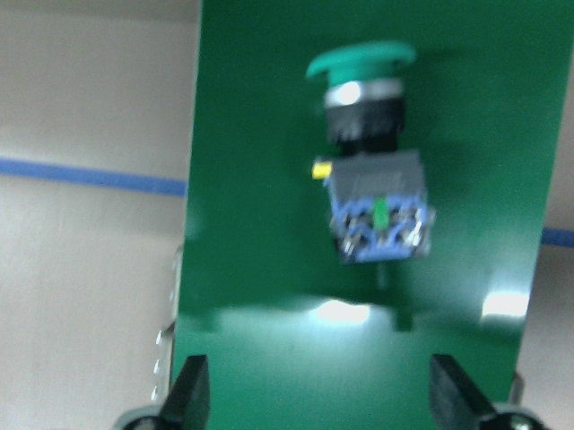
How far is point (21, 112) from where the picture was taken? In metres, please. 0.244 m
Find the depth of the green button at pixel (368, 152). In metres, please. 0.156 m
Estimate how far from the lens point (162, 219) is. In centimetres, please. 24.9 cm
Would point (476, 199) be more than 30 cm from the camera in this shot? No
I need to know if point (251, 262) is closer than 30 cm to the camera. Yes
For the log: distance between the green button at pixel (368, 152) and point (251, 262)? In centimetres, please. 6.5 cm
